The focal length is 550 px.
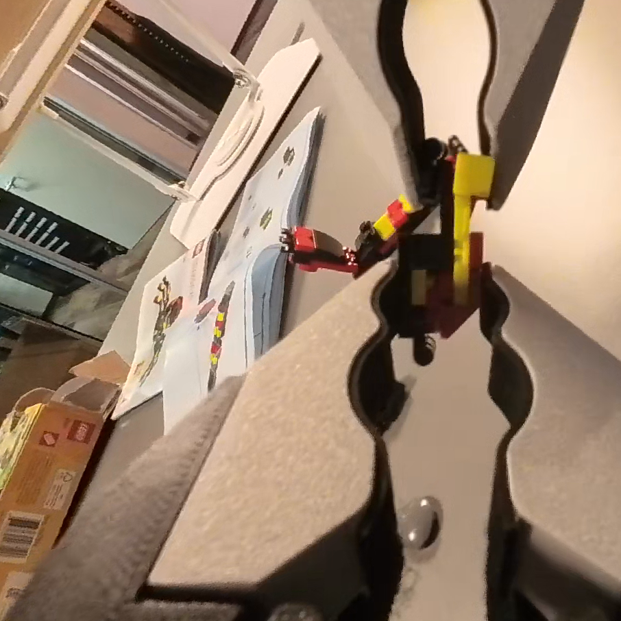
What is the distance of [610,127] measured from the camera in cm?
17.5

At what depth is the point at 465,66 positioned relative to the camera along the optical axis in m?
0.282

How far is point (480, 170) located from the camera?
114 mm

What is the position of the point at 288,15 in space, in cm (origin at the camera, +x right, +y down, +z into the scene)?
(-1.8, -35.3, 69.8)

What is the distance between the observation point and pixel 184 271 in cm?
48.9

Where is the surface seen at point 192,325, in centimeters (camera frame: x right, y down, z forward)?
(-6.7, 1.0, 36.8)

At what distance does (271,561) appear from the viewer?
6.8 centimetres

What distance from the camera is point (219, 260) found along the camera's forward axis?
0.468 meters

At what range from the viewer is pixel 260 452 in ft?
0.276

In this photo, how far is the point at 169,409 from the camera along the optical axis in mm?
365

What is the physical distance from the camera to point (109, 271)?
5.404 m
